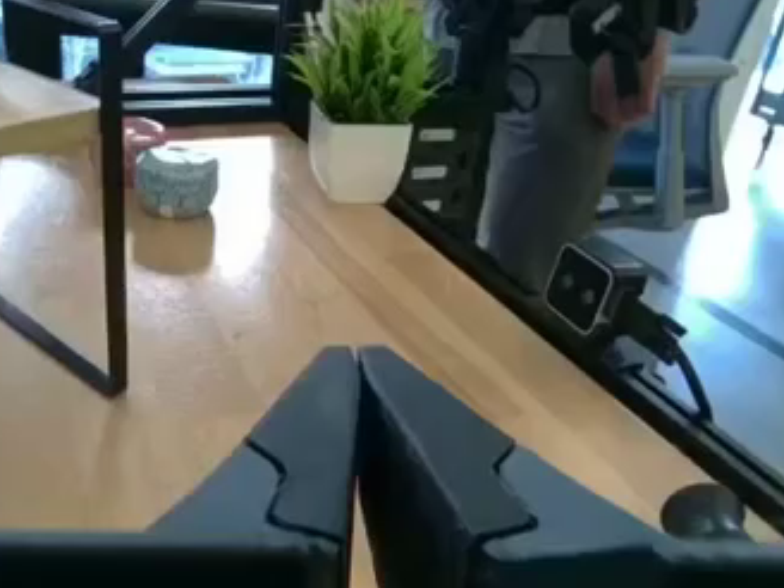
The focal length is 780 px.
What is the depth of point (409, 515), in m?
0.07
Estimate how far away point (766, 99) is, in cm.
346.5
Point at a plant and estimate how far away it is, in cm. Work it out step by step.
Position in the image: (362, 60)
Edge pixels: (306, 85), (428, 43)
Size in the image = √((428 - 306)² + (85 - 43)²) = 129 px
Physical size ≈ 9.6 cm
Distance = focal length · physical size / size in the image = 780 · 9.6 / 129 = 58.0 cm
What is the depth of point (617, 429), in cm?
39.3
